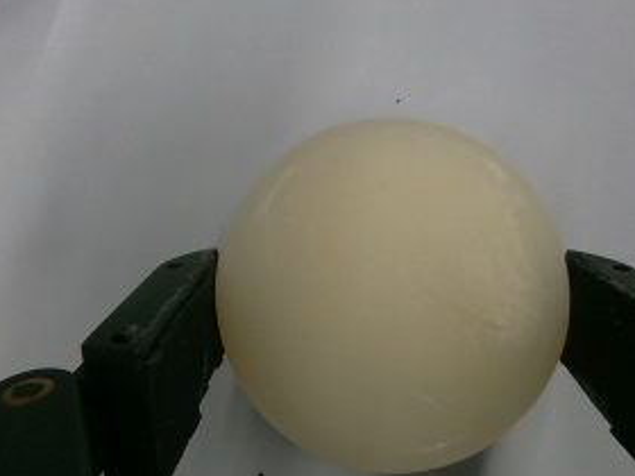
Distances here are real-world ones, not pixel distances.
[request] Based on this photo, what's the distance between pixel (549, 62) and pixel (60, 162)?
[reply] About 12.6 centimetres, straight-line.
[request] Based on this photo, what's the distance between pixel (488, 234) and pixel (286, 141)?
[reply] About 6.4 centimetres, straight-line.
[request] Based on this photo, what's the distance between pixel (96, 5) and pixel (264, 311)?
[reply] About 10.2 centimetres, straight-line.
[request] Work out how much farther pixel (96, 5) lies from the camera than pixel (264, 311) does.
[reply] Roughly 5.3 centimetres.
[request] Which of these is closer to the viewer: pixel (488, 234) or pixel (286, 141)?
[reply] Pixel (488, 234), by the look of it.
[request] In this photo, does pixel (479, 107) lie less than 5.1 centimetres from the point the shot was taken from?
[reply] No.
